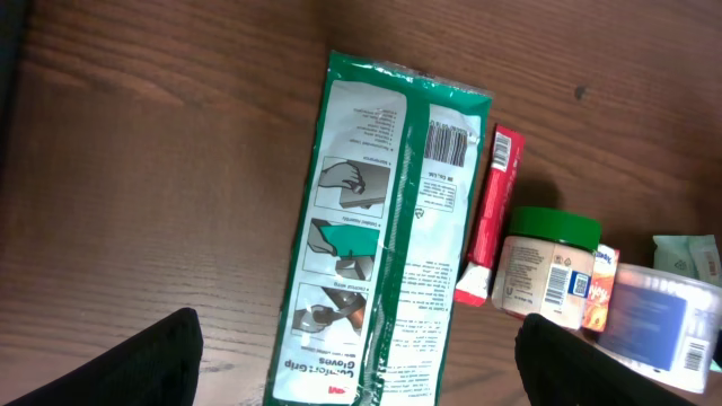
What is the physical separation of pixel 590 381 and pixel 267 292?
0.236 meters

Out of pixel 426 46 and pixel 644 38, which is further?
pixel 644 38

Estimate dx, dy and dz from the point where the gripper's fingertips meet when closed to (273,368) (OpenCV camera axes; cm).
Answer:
(-6.3, 8.3, 16.4)

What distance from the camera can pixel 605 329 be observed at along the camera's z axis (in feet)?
1.014

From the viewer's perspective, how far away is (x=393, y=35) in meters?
0.301

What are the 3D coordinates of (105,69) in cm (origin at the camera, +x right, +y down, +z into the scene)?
(-17.7, -9.2, 24.8)

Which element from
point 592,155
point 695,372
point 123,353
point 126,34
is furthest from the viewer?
point 592,155

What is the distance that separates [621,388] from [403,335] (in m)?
0.234

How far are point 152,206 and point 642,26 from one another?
18.93 inches

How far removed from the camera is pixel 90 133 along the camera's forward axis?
0.245 metres

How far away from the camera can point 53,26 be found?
0.241m

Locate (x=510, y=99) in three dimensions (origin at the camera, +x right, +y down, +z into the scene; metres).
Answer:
(0.132, -0.093, 0.327)

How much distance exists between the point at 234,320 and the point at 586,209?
0.325 meters

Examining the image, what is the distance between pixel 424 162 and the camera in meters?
0.288

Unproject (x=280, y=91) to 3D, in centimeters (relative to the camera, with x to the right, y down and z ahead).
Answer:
(-6.3, -8.5, 27.7)

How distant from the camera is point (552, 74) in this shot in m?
0.339

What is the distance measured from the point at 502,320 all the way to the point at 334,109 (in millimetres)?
229

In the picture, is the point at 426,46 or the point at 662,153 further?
the point at 662,153

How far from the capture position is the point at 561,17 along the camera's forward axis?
0.344 meters

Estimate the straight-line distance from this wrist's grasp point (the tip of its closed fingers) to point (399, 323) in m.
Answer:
0.196

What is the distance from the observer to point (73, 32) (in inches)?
9.60

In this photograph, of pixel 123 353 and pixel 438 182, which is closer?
pixel 123 353

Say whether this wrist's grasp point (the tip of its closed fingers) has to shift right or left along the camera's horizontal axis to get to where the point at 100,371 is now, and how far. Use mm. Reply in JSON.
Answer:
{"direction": "left", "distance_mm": 44}

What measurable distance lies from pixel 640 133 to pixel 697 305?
0.566 feet

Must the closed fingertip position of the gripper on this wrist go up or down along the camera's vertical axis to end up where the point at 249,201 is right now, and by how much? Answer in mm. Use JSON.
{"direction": "up", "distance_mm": 36}

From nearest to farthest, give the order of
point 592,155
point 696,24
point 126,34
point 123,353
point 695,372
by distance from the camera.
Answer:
point 123,353 → point 126,34 → point 695,372 → point 592,155 → point 696,24

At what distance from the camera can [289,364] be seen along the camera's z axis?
26.0 cm
